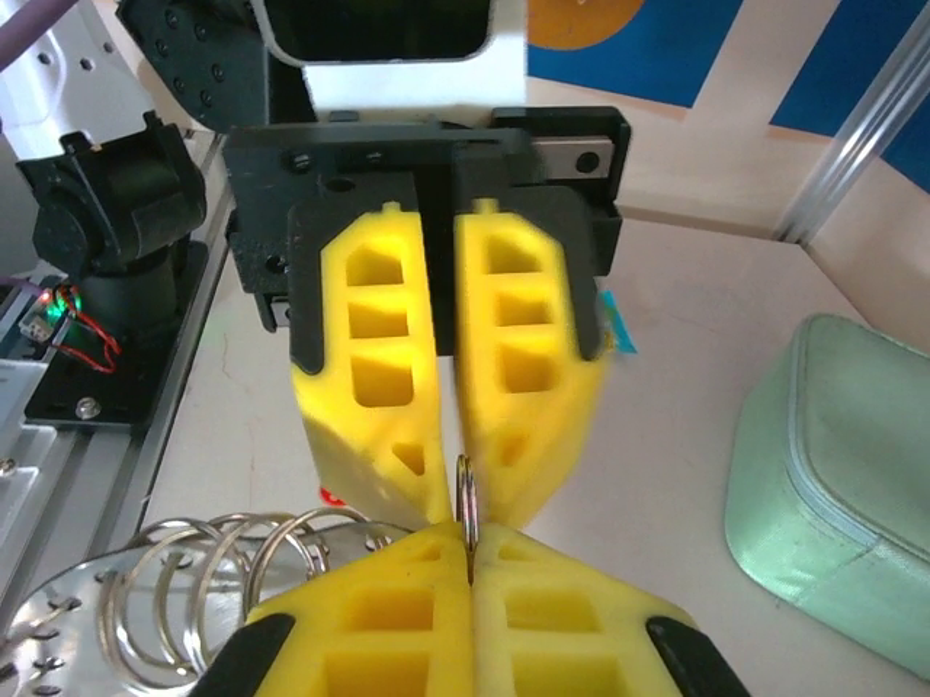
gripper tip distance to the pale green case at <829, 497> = 0.32 meters
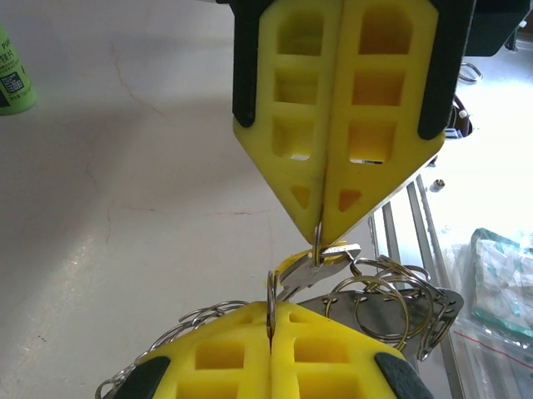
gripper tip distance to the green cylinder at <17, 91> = 0.36 meters
